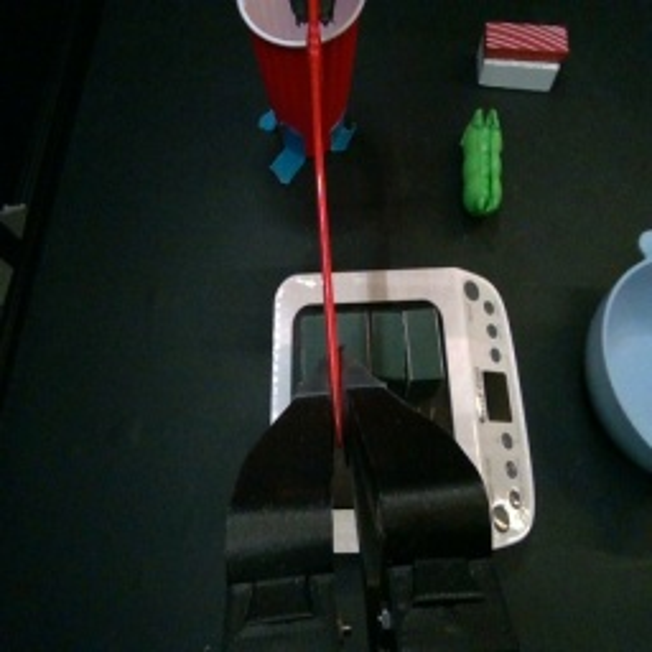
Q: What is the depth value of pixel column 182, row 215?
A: around 36.7 centimeters
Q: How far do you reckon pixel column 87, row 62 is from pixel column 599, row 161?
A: around 52.5 centimeters
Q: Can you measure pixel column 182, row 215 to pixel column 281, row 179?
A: around 9.5 centimeters
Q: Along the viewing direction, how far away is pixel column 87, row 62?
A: around 42.6 centimeters
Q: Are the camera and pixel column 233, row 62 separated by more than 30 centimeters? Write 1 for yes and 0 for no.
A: 1
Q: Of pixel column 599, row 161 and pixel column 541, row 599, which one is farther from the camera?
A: pixel column 599, row 161
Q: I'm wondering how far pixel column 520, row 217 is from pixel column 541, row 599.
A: around 23.0 centimeters
